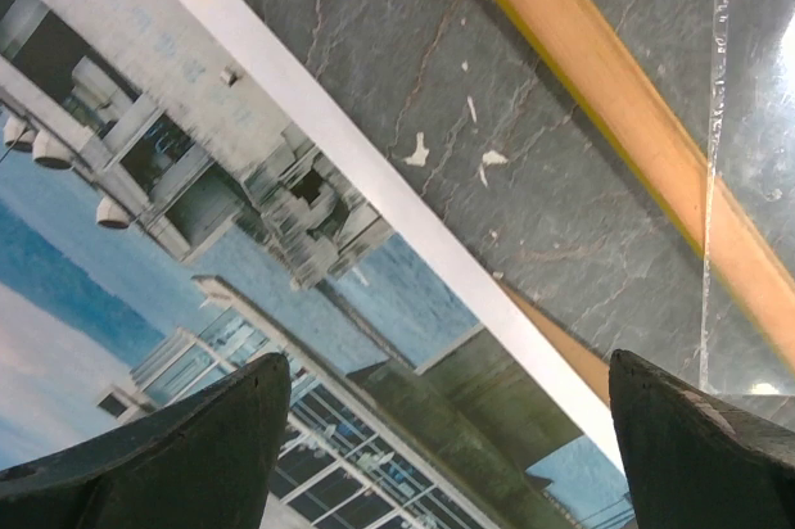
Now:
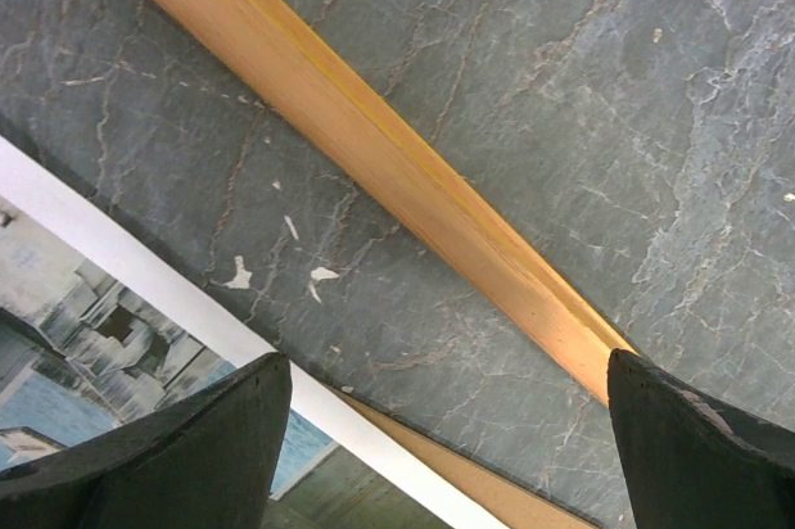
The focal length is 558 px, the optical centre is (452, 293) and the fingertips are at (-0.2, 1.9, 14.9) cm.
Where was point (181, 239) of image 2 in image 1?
[372, 112]
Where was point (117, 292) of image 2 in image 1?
[313, 155]
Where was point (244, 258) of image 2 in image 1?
[425, 136]
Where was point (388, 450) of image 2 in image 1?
[529, 338]
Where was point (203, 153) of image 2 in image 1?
[404, 30]
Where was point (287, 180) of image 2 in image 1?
[475, 62]
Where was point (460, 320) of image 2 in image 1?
[614, 217]
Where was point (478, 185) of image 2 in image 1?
[652, 81]
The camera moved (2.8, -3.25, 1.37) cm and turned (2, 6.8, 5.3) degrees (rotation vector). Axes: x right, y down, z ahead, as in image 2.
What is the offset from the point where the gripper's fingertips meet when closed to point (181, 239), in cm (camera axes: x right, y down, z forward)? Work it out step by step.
In image 1: (372, 112)
Lens distortion: small
Corrected for the turn = (372, 112) rotated by (-2, -6.8, -5.3) degrees = (288, 140)
Disparity in x = 288 - 181 = 107 px
Pixels from centre = 288 - 452 = -164 px
Depth = (focal length · move right - pixels from centre · move ahead) / disparity = (558 · 2.8 - (-164) · 1.37) / 107 = (1562.4 - (-224.68)) / 107 = 1787.08 / 107 = 16.7 cm
Right of the camera = (x - centre x) · depth / focal length = (181 - 452) · 16.7 / 558 = -8.1 cm
Down from the camera = (y - centre y) · depth / focal length = (239 - 293) · 16.7 / 558 = -1.6 cm
Offset = (right, down, depth) - fingertips = (-8.1, -1.6, 16.7) - (-0.2, 1.9, 14.9) = (-7.9, -3.5, 1.8) cm
Would closing now pinch that exact spot? no
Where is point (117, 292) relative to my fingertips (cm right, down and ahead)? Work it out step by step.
In image 1: (313, 155)
Lens distortion: small
Corrected for the turn = (313, 155) rotated by (-2, -6.8, -5.3) degrees = (230, 187)
Disparity in x = 230 - 117 = 113 px
Pixels from centre = 230 - 452 = -222 px
Depth = (focal length · move right - pixels from centre · move ahead) / disparity = (558 · 2.8 - (-222) · 1.37) / 113 = (1562.4 - (-304.14)) / 113 = 1866.54 / 113 = 16.5 cm
Right of the camera = (x - centre x) · depth / focal length = (117 - 452) · 16.5 / 558 = -9.9 cm
Down from the camera = (y - centre y) · depth / focal length = (292 - 293) · 16.5 / 558 = 0.0 cm
Offset = (right, down, depth) - fingertips = (-9.9, 0.0, 16.5) - (-0.2, 1.9, 14.9) = (-9.7, -1.9, 1.6) cm
Would closing now pinch that exact spot? no
